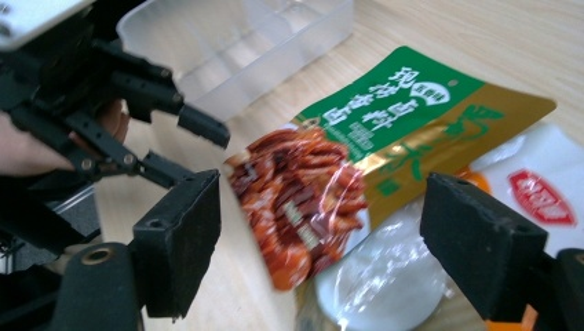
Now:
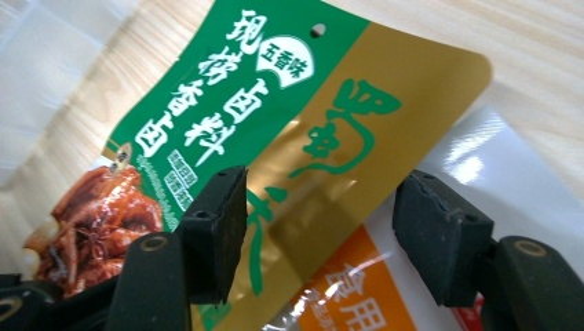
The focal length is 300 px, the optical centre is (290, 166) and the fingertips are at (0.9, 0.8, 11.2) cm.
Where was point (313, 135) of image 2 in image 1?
[449, 125]
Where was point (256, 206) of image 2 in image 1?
[412, 151]
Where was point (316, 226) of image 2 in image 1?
[451, 160]
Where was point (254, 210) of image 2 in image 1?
[411, 153]
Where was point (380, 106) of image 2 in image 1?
[492, 116]
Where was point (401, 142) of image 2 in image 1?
[503, 129]
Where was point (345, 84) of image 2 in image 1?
[470, 106]
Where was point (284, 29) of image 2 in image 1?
[430, 79]
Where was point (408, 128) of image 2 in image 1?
[508, 124]
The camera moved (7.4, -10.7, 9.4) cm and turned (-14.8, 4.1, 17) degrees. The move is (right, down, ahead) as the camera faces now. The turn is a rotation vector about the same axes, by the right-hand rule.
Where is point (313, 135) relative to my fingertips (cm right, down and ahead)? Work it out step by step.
Same point in image 1: (449, 125)
Lens distortion: small
Corrected for the turn = (449, 125) rotated by (14.8, -4.1, -17) degrees = (404, -1)
Shift in y = -1 - 135 = -136 px
Pixels from centre = -1 - 166 = -167 px
Depth = (focal length * move down - pixels from centre * move ahead) / shift = (300 * (-10.7) - (-167) * 9.4) / (-136) = (-3210 - (-1569.8)) / (-136) = -1640.2 / (-136) = 12.1 cm
Right of the camera = (x - centre x) * depth / focal length = (313 - 290) * 12.1 / 300 = 0.9 cm
Down from the camera = (y - centre y) * depth / focal length = (135 - 166) * 12.1 / 300 = -1.3 cm
From the fingertips = (right, down, depth) - fingertips = (0.9, -1.3, 12.1) - (0.9, 0.8, 11.2) = (0.0, -2.1, 0.9) cm
Between the fingers? maybe
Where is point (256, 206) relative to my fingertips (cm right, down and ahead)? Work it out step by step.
Same point in image 1: (412, 151)
Lens distortion: small
Corrected for the turn = (412, 151) rotated by (14.8, -4.1, -17) degrees = (373, 39)
Shift in y = 39 - 206 = -167 px
Pixels from centre = 39 - 166 = -127 px
Depth = (focal length * move down - pixels from centre * move ahead) / shift = (300 * (-10.7) - (-127) * 9.4) / (-167) = (-3210 - (-1193.8)) / (-167) = -2016.2 / (-167) = 12.1 cm
Right of the camera = (x - centre x) * depth / focal length = (256 - 290) * 12.1 / 300 = -1.4 cm
Down from the camera = (y - centre y) * depth / focal length = (206 - 166) * 12.1 / 300 = 1.6 cm
From the fingertips = (right, down, depth) - fingertips = (-1.4, 1.6, 12.1) - (0.9, 0.8, 11.2) = (-2.3, 0.8, 0.9) cm
Between the fingers? maybe
